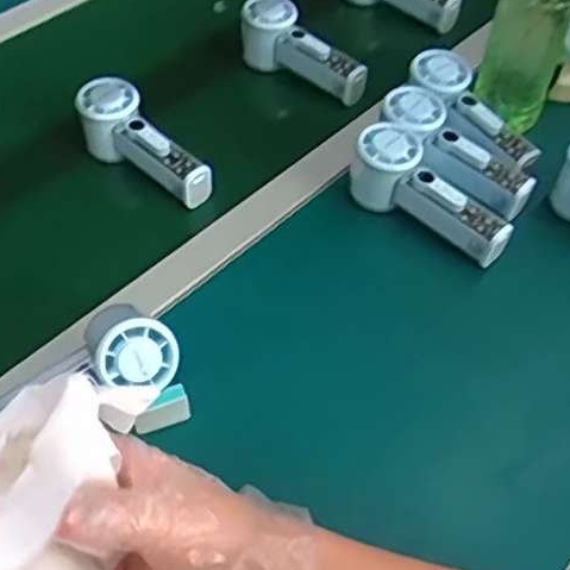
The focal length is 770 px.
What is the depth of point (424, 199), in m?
0.636
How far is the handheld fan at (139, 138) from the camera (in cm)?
70.6
